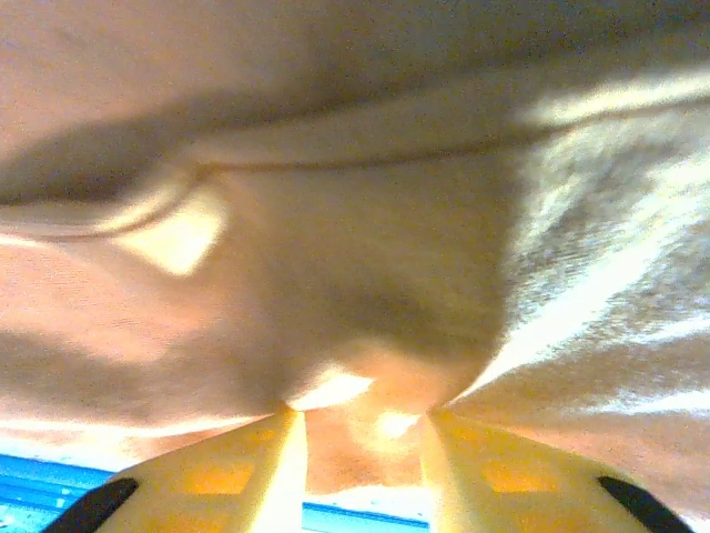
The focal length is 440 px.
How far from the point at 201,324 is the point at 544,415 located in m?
0.077

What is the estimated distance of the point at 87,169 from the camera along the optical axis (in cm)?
7.1

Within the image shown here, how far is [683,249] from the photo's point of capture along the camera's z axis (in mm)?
60

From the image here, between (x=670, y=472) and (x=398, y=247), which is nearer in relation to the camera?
(x=398, y=247)

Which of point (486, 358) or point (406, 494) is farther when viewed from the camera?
point (406, 494)

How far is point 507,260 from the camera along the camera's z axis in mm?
67

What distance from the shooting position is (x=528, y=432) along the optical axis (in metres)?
0.100

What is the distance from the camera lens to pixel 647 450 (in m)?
0.096

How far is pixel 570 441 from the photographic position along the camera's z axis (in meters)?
0.099

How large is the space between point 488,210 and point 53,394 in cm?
11.9

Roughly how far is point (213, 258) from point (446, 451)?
53mm

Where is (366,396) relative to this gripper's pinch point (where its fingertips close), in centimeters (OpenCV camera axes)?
(0.1, -0.5, 0.9)

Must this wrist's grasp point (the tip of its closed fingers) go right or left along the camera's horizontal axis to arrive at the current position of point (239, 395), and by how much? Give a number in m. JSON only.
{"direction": "left", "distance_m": 0.032}

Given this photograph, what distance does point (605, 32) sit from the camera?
0.045 meters

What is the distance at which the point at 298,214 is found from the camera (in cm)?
6.9

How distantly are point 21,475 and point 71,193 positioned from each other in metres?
0.205

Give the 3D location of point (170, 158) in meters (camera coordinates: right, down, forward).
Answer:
(-0.029, -0.017, 0.066)

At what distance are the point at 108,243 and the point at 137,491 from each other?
4.3 cm

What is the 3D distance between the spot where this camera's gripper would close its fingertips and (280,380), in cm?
2.4

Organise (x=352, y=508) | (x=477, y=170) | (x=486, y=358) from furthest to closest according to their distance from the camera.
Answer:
1. (x=352, y=508)
2. (x=486, y=358)
3. (x=477, y=170)

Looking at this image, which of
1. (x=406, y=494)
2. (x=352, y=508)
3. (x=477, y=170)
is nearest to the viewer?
(x=477, y=170)

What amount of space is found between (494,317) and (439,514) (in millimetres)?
36

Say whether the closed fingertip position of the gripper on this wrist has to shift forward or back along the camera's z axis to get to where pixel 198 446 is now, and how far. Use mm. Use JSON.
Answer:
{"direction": "back", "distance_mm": 20}

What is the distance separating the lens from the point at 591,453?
0.333 ft

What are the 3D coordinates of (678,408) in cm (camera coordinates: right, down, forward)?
(6.3, 2.7, 8.4)

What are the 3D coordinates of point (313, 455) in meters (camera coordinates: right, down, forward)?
(-0.013, 0.056, 0.132)

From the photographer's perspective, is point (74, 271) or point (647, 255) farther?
point (74, 271)
